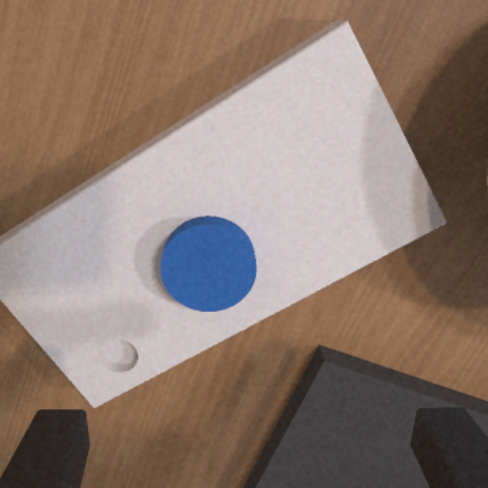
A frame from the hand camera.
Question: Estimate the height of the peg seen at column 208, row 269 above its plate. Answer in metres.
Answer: 0.007

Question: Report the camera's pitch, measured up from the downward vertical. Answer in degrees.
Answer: 23

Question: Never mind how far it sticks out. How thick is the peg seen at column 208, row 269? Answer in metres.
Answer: 0.027

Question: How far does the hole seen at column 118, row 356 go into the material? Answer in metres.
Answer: 0.004

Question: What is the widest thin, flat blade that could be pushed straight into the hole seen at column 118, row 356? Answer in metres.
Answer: 0.012

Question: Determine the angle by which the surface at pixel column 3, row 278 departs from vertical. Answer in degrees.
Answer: 90

